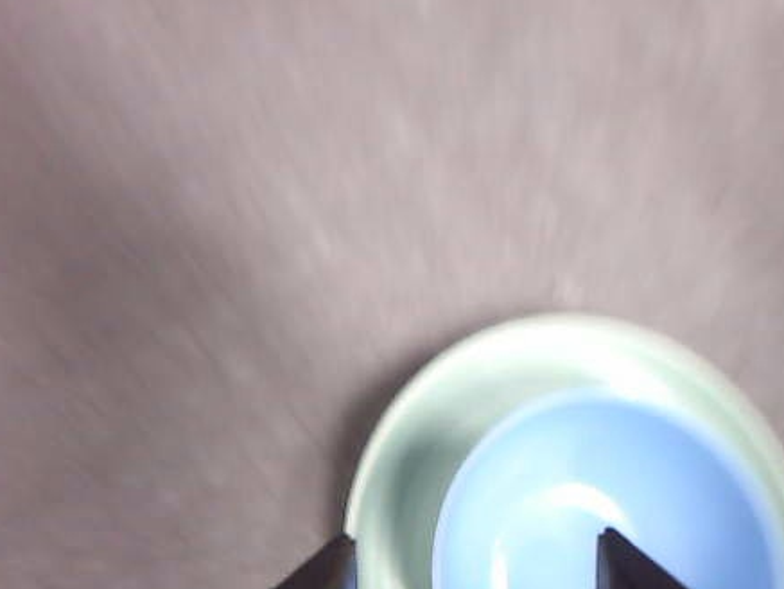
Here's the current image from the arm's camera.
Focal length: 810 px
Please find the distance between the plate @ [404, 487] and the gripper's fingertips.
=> About 21.1cm straight-line.
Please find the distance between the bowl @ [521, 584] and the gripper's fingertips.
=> About 22.3cm straight-line.
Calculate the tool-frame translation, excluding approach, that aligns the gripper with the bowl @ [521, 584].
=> You'd move 1.6cm right and 13.4cm down.
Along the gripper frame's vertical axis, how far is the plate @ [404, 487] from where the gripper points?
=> It's 9.3cm down in the gripper's frame.
